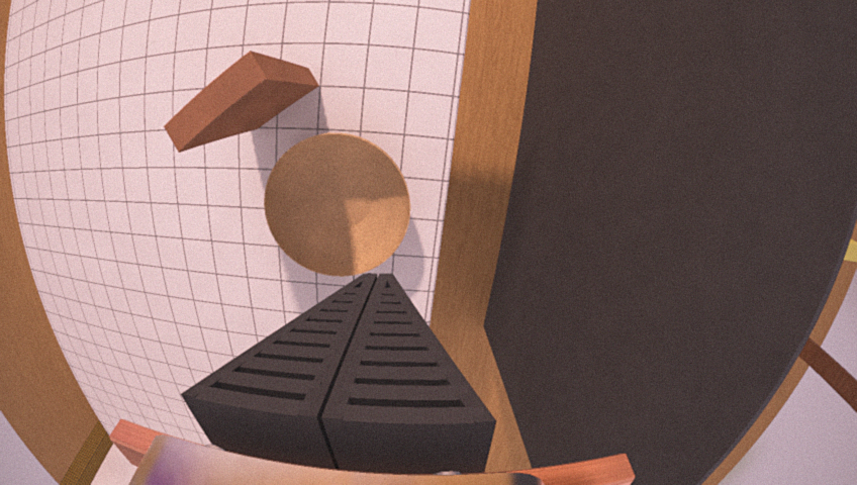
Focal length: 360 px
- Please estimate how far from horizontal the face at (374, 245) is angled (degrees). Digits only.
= 43
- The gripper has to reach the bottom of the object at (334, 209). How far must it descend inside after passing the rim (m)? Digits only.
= 0.04
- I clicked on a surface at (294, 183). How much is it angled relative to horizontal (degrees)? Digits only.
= 33
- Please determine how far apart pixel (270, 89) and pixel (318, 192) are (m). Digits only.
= 0.16
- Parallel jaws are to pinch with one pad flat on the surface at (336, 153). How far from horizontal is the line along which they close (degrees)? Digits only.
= 59
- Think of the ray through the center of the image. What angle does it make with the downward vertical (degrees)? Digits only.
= 23
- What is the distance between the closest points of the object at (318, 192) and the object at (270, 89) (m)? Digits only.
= 0.04
